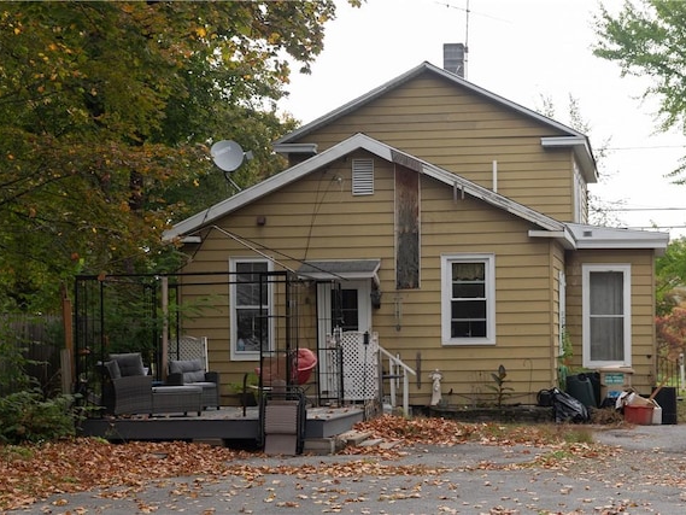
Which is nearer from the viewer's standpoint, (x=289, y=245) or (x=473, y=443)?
(x=473, y=443)

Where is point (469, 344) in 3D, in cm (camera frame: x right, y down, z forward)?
(228, 156, 2155)

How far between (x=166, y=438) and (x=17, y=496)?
5.14 metres

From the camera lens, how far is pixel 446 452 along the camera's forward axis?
16.0 meters

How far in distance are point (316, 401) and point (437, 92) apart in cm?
861

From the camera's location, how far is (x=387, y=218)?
21.6 m

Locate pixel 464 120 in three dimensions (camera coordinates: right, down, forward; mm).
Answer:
(2651, -2992, 26067)

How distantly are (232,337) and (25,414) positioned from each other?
6423 millimetres

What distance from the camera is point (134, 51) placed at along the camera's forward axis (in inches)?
646

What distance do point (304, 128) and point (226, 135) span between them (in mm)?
2850

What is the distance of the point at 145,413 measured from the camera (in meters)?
16.9

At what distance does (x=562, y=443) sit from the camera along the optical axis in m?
16.9

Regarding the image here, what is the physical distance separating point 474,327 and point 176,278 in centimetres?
544

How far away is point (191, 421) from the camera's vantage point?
54.3ft

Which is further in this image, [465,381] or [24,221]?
[465,381]

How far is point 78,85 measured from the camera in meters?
16.2

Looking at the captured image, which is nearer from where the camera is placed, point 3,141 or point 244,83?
point 3,141

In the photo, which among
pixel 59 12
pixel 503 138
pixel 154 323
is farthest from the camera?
pixel 503 138

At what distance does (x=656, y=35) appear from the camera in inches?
1111

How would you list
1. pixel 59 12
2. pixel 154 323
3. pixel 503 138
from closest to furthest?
1. pixel 59 12
2. pixel 154 323
3. pixel 503 138

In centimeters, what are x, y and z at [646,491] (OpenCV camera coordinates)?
(297, 228, 1169)

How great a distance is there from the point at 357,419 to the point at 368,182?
508 cm

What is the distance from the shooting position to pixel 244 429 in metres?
16.4
